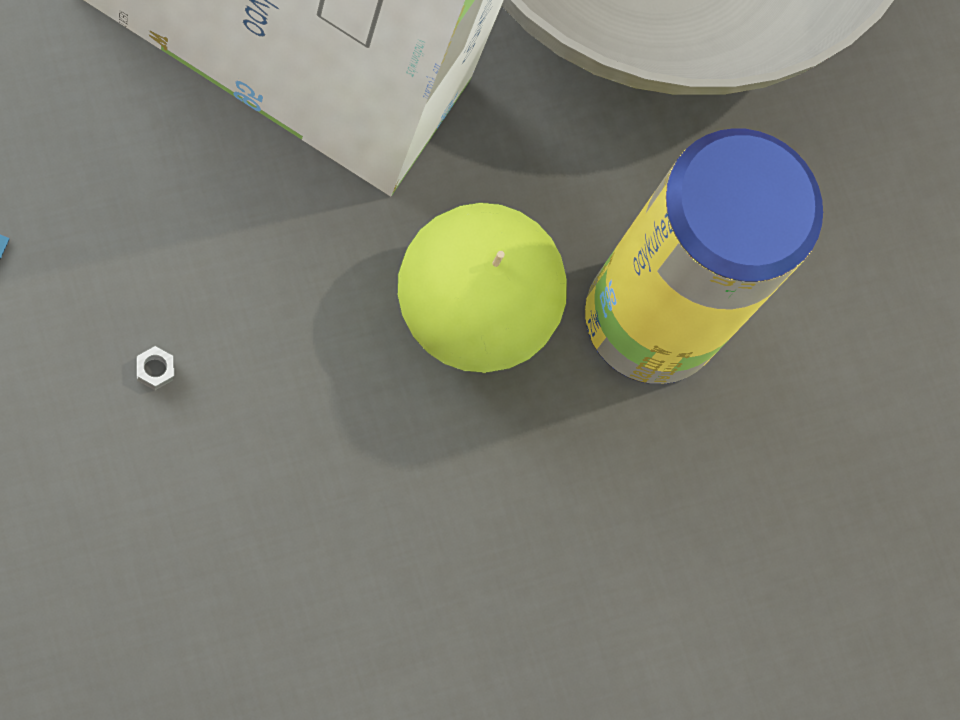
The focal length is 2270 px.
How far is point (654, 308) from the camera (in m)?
0.786
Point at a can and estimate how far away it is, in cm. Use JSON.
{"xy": [703, 255], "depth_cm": 73.4}
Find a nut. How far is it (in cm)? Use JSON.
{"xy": [161, 357], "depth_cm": 82.5}
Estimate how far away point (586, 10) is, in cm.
89.1
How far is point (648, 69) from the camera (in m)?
0.872
